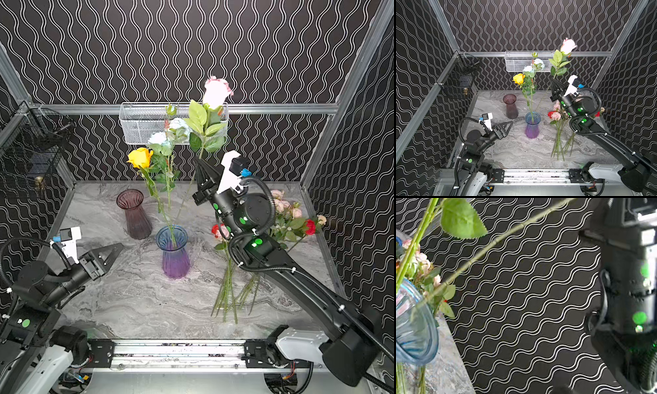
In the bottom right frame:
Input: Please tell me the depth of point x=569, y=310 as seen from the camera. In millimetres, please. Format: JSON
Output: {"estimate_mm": 839}
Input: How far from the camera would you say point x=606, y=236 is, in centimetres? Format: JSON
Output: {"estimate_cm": 32.1}
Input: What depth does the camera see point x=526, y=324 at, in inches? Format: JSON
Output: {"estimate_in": 33.6}
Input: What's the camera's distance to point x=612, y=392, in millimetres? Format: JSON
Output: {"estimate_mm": 802}
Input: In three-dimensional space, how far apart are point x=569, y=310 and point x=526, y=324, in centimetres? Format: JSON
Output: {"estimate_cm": 13.5}
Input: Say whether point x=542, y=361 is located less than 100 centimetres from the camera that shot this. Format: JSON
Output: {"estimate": true}
